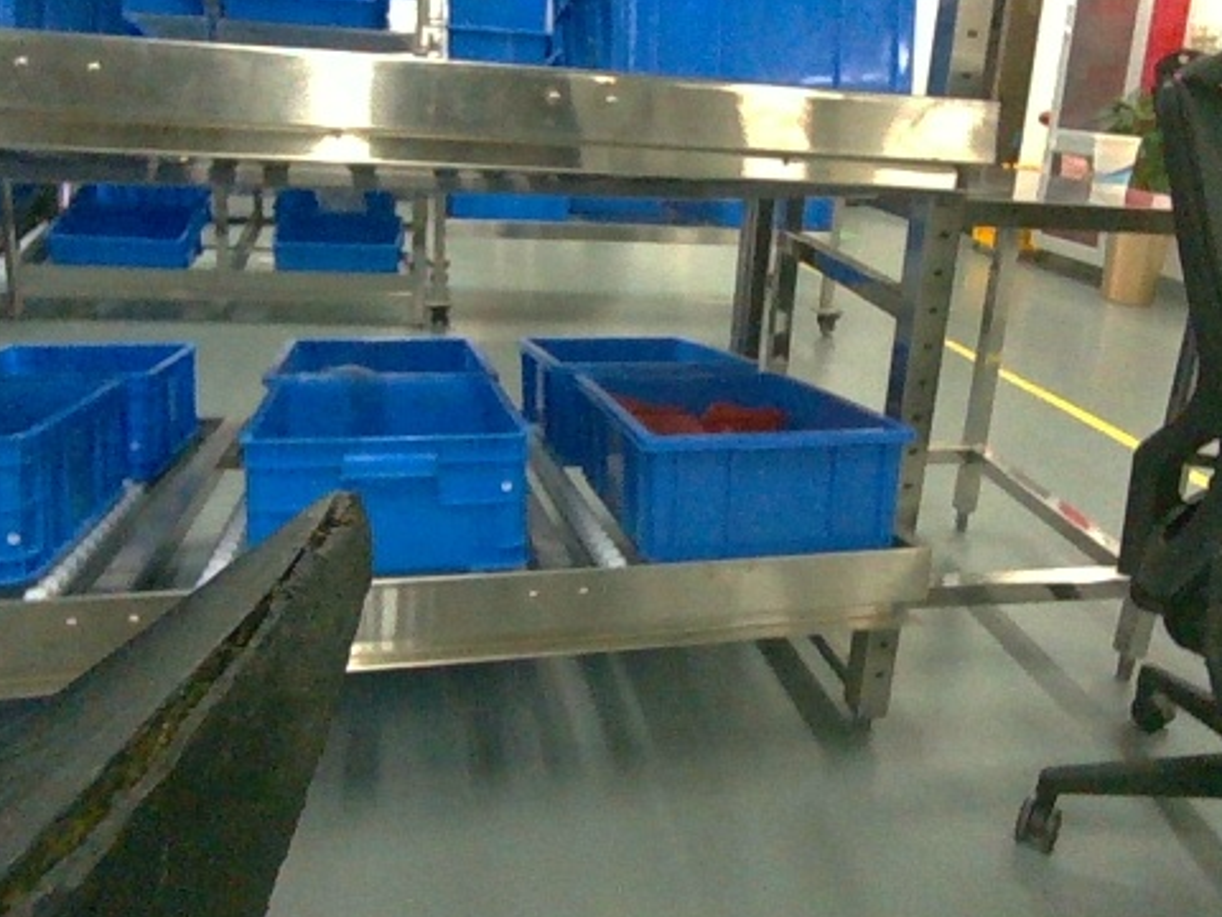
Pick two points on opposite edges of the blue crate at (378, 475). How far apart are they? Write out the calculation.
Physical size ≈ 30.2 cm
Opposite edges: (249, 479), (523, 471)
Size in pixels = √((523 − 249)² + (479 − 471)²) = 274 px
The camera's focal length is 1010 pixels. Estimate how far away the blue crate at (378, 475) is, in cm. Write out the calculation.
Distance from the camera = focal length × physical size / size in pixels = 1010 × 30.2 / 274 = 111.3 cm
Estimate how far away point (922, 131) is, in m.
1.124
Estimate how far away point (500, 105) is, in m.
0.997
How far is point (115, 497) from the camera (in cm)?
143.3
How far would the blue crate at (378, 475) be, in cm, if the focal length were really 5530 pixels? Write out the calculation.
Distance from the camera = focal length × physical size / size in pixels = 5530 × 30.2 / 274 = 609.5 cm
